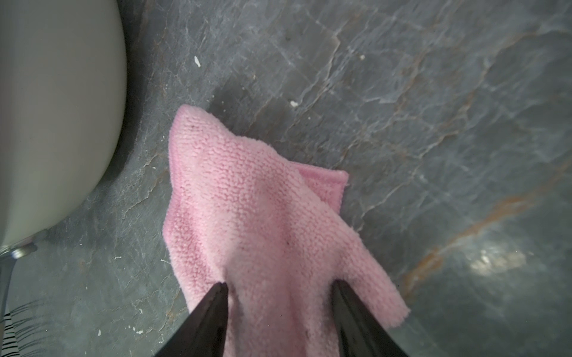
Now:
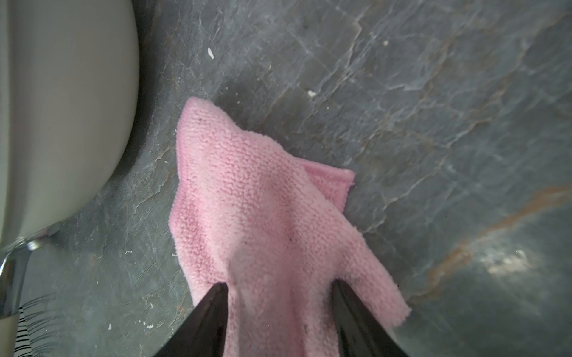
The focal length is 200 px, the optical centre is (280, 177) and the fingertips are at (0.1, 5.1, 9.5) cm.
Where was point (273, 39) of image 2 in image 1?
[256, 50]
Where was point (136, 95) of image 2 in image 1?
[124, 101]
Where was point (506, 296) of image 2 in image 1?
[473, 299]
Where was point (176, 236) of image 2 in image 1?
[170, 246]
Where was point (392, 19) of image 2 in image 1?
[368, 35]
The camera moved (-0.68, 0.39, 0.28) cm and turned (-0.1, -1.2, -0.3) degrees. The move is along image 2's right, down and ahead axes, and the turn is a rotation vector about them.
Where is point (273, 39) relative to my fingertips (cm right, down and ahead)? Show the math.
Match in image 1: (256, 50)
Lens distortion: small
Corrected for the turn = (256, 50) rotated by (0.1, 1.2, 0.3) degrees = (261, 50)
Disparity in x = 261 - 273 = -12 px
Pixels from centre = 261 - 280 = -19 px
Depth = (focal length · move right - pixels from centre · move ahead) / disparity = (200 · (-0.68) - (-19) · 0.28) / (-12) = (-136 - (-5.32)) / (-12) = -130.68 / (-12) = 10.9 cm
Right of the camera ≈ -0.4 cm
Down from the camera ≈ -7.1 cm
Offset = (right, down, depth) - fingertips = (-0.4, -7.1, 10.9) - (0.1, 5.1, 9.5) = (-0.5, -12.2, 1.4) cm
Between the fingers? no
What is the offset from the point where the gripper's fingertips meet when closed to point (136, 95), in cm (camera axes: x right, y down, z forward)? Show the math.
Match in image 1: (124, 101)
Lens distortion: small
Corrected for the turn = (124, 101) rotated by (0.1, 1.2, 0.3) degrees = (131, 101)
Disparity in y = 101 - 95 = 6 px, too small to triangulate
Depth by eye ≈ 16.4 cm
Right of the camera ≈ -11.8 cm
Down from the camera ≈ -6.4 cm
Offset = (right, down, depth) - fingertips = (-11.8, -6.4, 16.4) - (0.1, 5.1, 9.5) = (-11.9, -11.5, 6.9) cm
Between the fingers? no
